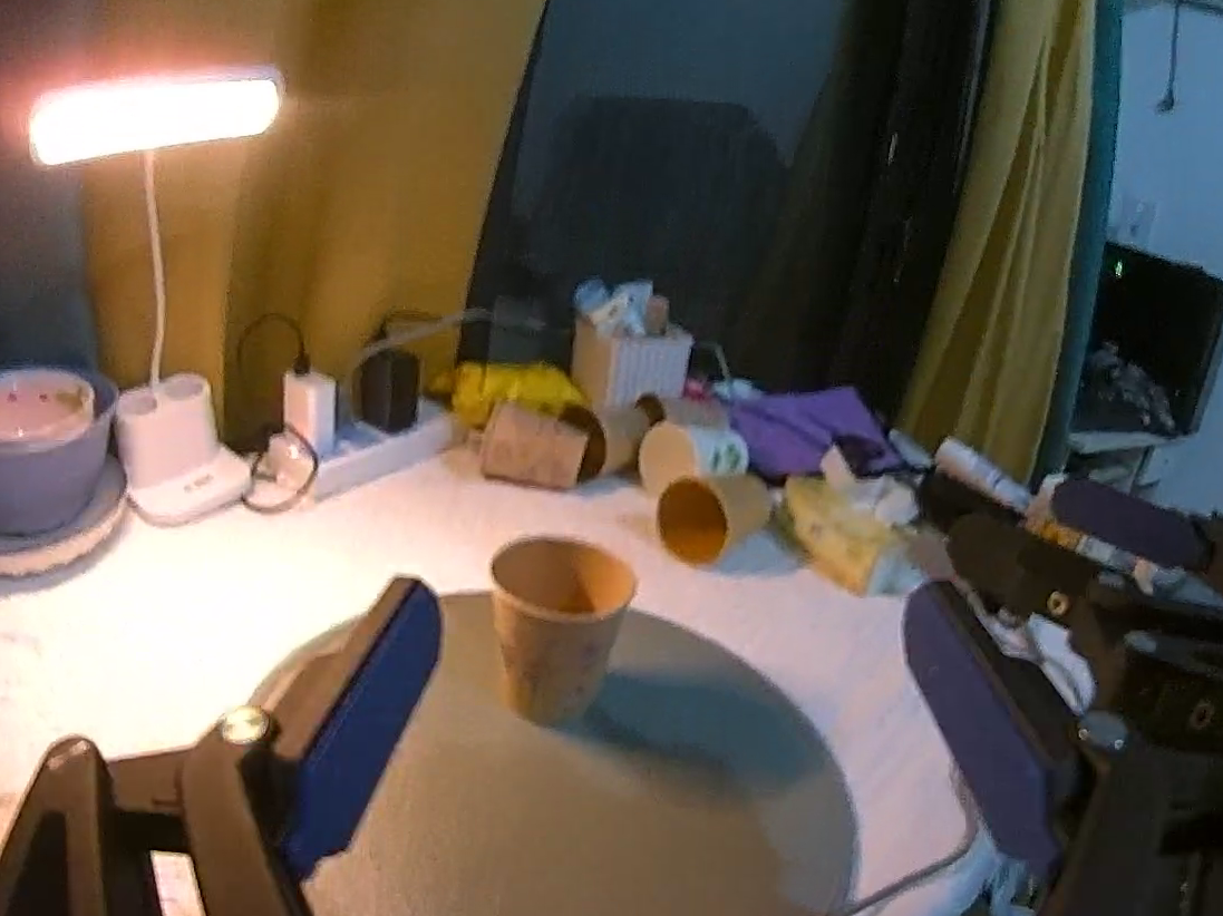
(1) To get the desk lamp to the horizontal middle of the wrist-camera image, which way does it need to be moved sideways? Answer in JSON.
Solution: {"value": "right"}
(2) In image coordinates, is the desk lamp located right or left of the brown paper cup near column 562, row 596? Answer in JSON.
Solution: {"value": "left"}
(3) From what you can see, is the brown paper cup narrow enough to fit between fingers opened to 5in? Answer in JSON.
Solution: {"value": true}
